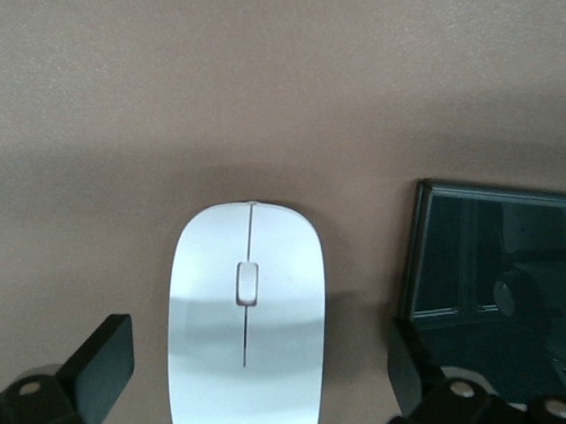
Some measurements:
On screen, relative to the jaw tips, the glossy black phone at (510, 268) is higher.
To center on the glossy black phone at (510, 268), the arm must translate right.
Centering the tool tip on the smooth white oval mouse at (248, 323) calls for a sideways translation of 0.004 m to the left.
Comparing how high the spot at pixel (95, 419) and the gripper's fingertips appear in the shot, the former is lower.
